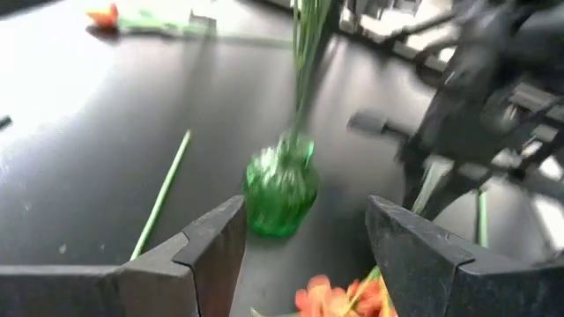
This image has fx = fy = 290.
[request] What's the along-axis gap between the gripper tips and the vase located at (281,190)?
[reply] 10.1 cm
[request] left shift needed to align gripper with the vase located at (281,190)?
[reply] yep
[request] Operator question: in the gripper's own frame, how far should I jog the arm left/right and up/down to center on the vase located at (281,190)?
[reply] 1.2 cm left; 4.0 cm down
